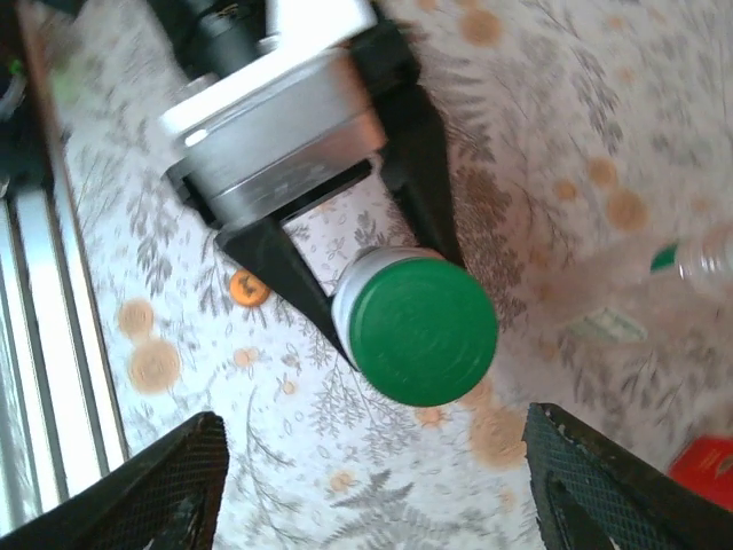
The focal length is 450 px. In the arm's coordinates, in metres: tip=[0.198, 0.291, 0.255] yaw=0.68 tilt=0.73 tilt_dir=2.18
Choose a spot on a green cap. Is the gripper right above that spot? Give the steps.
Green cap: pixel (424, 327)
Spot straight below the gripper: (355, 406)
Error right in the picture ~ 0.013 m
Error up in the picture ~ 0.024 m
Picture right, in the arm's axes = (cos(yaw), sin(yaw)) = (cos(0.68), sin(0.68)) = (0.778, 0.629)
Picture up, in the arm's axes = (-sin(yaw), cos(yaw)) = (-0.629, 0.778)
Move = error right * picture right + error up * picture up = 0.013 * (0.778, 0.629) + 0.024 * (-0.629, 0.778) = (-0.005, 0.027) m
New position = tip + move = (0.198, 0.291) + (-0.005, 0.027) = (0.193, 0.318) m
Length of the move = sqrt((-0.005)**2 + 0.027**2) = 0.027 m
Lined up (within 0.02 m)? 0.027 >= 0.02, so no
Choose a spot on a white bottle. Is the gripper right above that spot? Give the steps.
White bottle: pixel (649, 289)
Spot straight below the gripper: (355, 406)
Error right in the picture ~ 0.164 m
Error up in the picture ~ 0.064 m
Picture right, in the arm's axes = (cos(yaw), sin(yaw)) = (cos(0.68), sin(0.68)) = (0.778, 0.629)
Picture up, in the arm's axes = (-sin(yaw), cos(yaw)) = (-0.629, 0.778)
Move = error right * picture right + error up * picture up = 0.164 * (0.778, 0.629) + 0.064 * (-0.629, 0.778) = (0.087, 0.153) m
New position = tip + move = (0.198, 0.291) + (0.087, 0.153) = (0.285, 0.444) m
Length of the move = sqrt(0.087**2 + 0.153**2) = 0.176 m
Lined up (within 0.02 m)? 0.176 >= 0.02, so no
